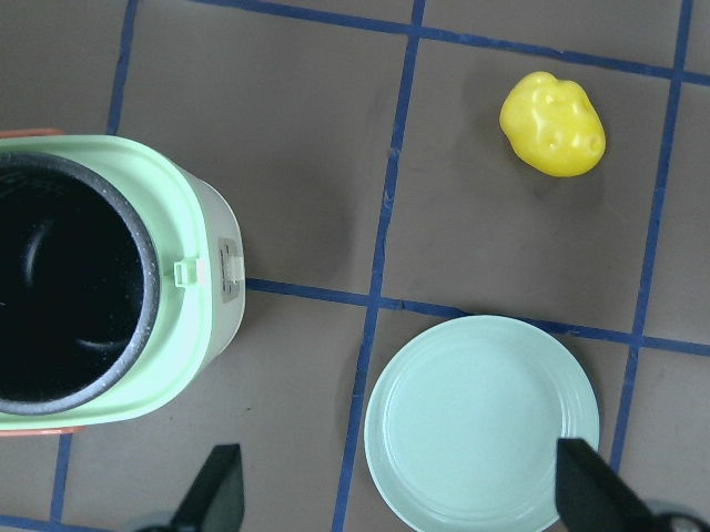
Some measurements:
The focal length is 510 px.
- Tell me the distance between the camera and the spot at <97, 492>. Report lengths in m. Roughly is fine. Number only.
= 0.45
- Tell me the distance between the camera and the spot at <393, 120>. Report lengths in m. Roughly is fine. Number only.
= 0.45
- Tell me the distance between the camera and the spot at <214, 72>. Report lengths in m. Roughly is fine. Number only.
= 0.45
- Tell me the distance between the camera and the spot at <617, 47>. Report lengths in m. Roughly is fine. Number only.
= 0.45
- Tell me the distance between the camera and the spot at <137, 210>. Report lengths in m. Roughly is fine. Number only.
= 0.26
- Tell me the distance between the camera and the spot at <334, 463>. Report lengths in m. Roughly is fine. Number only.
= 0.46
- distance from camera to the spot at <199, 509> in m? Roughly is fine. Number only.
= 0.11
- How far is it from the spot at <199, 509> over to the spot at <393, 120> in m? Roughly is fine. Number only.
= 0.39
